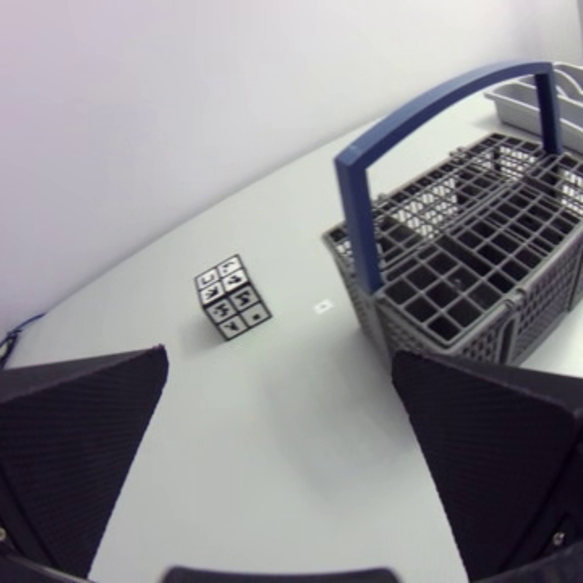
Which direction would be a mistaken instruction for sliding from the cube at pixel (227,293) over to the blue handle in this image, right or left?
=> Left.
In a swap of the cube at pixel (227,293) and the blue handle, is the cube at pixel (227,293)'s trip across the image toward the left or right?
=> Right.
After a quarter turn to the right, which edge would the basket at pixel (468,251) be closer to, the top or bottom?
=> Bottom.
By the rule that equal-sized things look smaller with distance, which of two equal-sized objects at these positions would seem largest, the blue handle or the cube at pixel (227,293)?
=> The blue handle.
